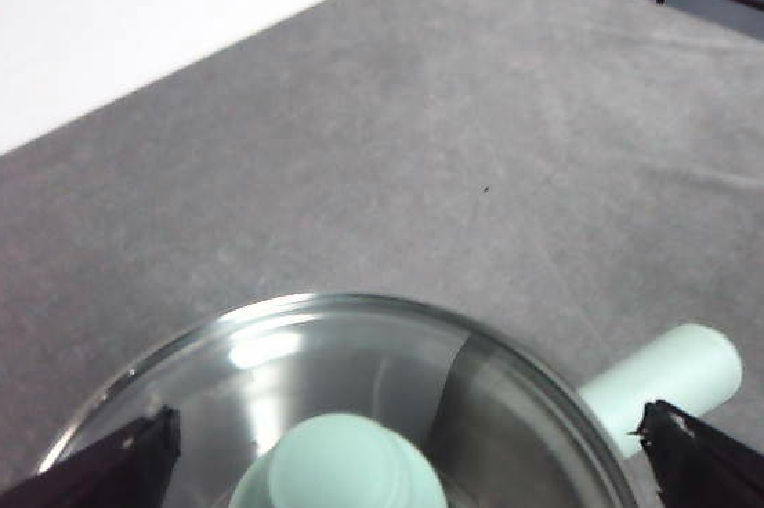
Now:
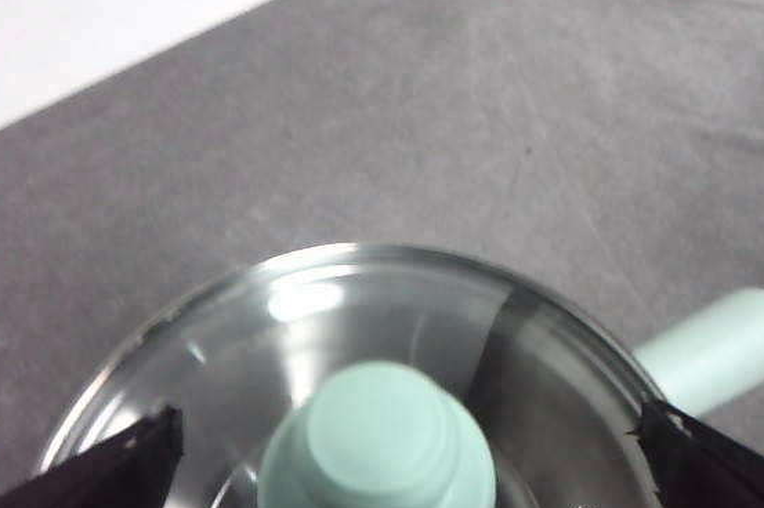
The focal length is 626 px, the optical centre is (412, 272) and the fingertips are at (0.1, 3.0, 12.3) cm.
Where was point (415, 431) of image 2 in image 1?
[371, 478]
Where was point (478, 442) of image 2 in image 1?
[432, 485]
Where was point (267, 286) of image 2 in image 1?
[229, 336]
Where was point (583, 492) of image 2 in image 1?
out of view
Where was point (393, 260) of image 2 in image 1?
[354, 306]
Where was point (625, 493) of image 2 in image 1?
out of view
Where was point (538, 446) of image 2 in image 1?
[495, 481]
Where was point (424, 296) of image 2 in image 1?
[385, 341]
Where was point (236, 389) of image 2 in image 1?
[202, 436]
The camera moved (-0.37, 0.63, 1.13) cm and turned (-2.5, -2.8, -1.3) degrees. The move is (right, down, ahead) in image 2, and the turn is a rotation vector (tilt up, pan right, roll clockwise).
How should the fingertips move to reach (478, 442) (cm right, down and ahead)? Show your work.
In image 1: (432, 485)
Lens distortion: small
Corrected for the turn = (432, 485) rotated by (2.5, 2.8, 1.3) degrees = (458, 456)
Parallax in x = 458 - 478 = -20 px
Pixels from centre = 458 - 412 = 46 px
Depth = (focal length · move right - pixels from centre · move ahead) / parallax = (626 · (-0.37) - 46 · 1.13) / (-20) = (-231.62 - 51.98) / (-20) = -283.6 / (-20) = 14.2 cm
Right of the camera = (x - centre x) · depth / focal length = (478 - 412) · 14.2 / 626 = 1.5 cm
Down from the camera = (y - centre y) · depth / focal length = (442 - 272) · 14.2 / 626 = 3.9 cm
Offset = (right, down, depth) - fingertips = (1.5, 3.9, 14.2) - (0.1, 3.0, 12.3) = (1.4, 0.9, 1.9) cm
Is that point where the fingertips would close? maybe
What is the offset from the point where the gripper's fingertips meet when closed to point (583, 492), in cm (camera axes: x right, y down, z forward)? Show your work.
In image 1: out of view, so can't triangulate
Estimated depth ≈ 16.8 cm
Right of the camera = (x - centre x) · depth / focal length = (583 - 412) · 16.8 / 626 = 4.6 cm
Down from the camera = (y - centre y) · depth / focal length = (492 - 272) · 16.8 / 626 = 5.9 cm
Offset = (right, down, depth) - fingertips = (4.6, 5.9, 16.8) - (0.1, 3.0, 12.3) = (4.5, 2.9, 4.5) cm
Is that point where the fingertips would close? no
